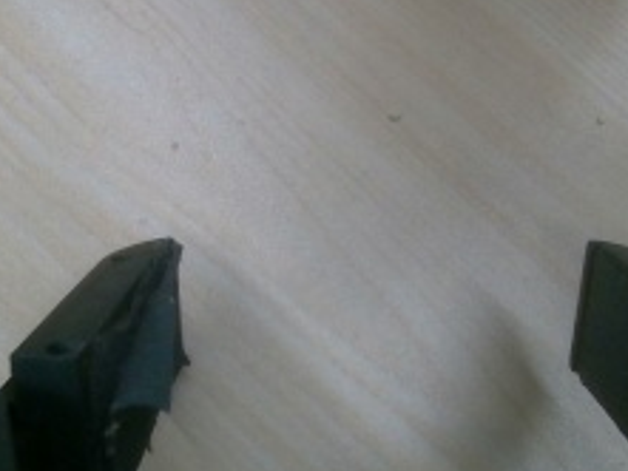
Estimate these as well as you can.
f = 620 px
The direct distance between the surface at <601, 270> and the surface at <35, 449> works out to 0.077 metres.
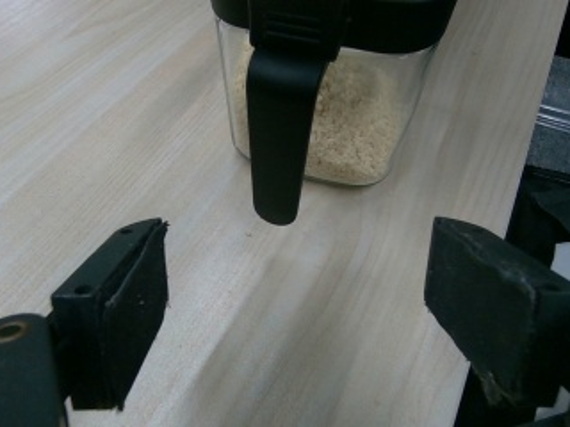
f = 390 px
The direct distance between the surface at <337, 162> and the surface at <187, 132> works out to 0.078 metres.
